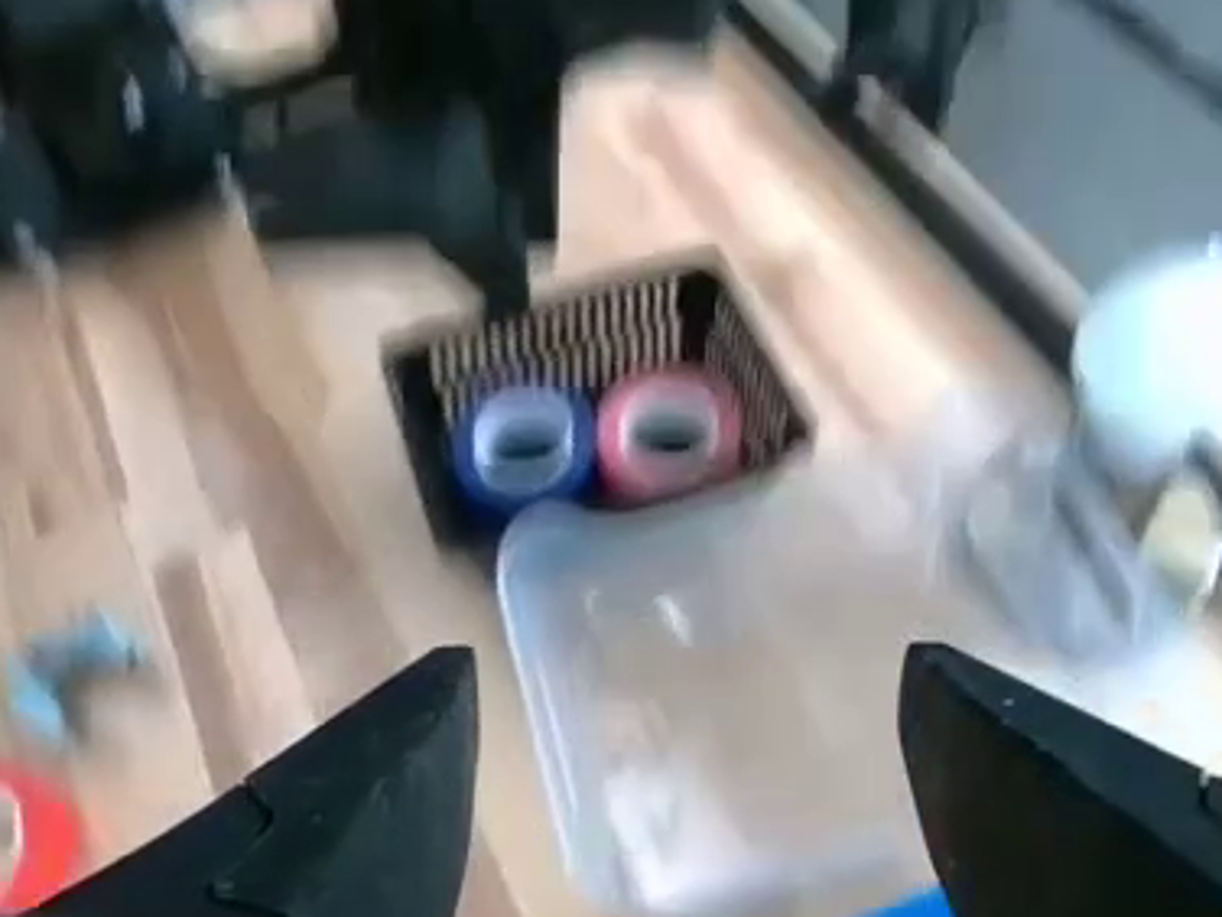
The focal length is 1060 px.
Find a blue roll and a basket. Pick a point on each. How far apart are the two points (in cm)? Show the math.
Blue roll: pixel (524, 434), depth ~ 45.9 cm
Basket: pixel (654, 320), depth ~ 48.2 cm
Difference in the image plane ~ 7.8 cm
Depth difference = 48.2 - 45.9 = 2.3 cm
Total distance = sqrt(difference in the image plane**2 + depth difference**2) = sqrt(7.8**2 + 2.3**2) = 8.1 cm
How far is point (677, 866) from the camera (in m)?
0.383
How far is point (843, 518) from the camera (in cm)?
45.7
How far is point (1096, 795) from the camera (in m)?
0.073
